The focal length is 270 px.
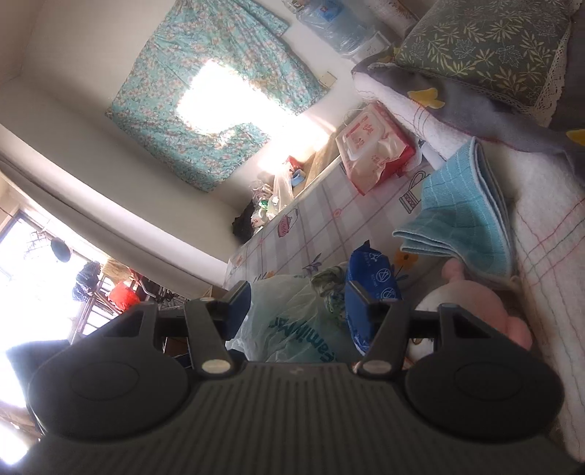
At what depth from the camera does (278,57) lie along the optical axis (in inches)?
63.22

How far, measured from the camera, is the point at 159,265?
1.970 metres

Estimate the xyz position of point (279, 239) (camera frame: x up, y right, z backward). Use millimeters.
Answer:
(-35, -42, -685)

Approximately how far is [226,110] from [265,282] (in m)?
1.782

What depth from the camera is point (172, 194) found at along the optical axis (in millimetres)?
2045

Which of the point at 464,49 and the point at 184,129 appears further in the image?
the point at 184,129

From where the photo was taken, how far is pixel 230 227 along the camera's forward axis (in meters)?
2.298

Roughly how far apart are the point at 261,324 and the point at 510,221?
318 mm

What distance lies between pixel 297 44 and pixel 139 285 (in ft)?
8.447

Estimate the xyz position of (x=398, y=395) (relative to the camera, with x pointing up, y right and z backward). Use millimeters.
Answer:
(-36, 22, -47)

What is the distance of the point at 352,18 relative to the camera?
4.251 ft

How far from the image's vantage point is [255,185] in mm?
2278

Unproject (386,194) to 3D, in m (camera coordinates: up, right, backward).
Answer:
(0.052, 0.151, -0.440)

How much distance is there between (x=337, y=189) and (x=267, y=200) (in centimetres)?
150.3

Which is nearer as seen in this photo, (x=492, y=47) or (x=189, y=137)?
(x=492, y=47)

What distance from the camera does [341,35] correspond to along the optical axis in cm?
131.5

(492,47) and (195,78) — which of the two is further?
(195,78)

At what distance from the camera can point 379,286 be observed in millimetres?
269

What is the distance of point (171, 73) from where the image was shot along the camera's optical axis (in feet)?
5.409

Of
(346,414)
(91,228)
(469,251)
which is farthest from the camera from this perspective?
(91,228)

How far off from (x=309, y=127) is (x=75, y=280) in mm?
2868

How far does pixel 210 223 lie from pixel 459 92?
2104 millimetres

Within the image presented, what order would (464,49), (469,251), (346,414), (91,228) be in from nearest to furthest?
1. (346,414)
2. (469,251)
3. (464,49)
4. (91,228)
